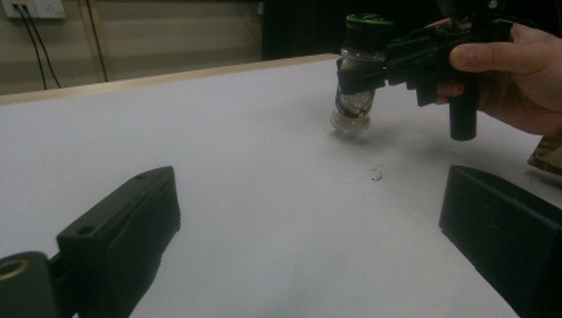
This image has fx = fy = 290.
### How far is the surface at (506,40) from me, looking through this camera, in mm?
228 mm

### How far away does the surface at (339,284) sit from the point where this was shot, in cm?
16.4 cm

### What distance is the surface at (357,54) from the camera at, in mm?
256 mm

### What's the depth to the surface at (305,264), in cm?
17.3 cm

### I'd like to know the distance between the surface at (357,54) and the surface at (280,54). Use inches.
56.1 in

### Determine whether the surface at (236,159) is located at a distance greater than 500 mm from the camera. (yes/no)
No

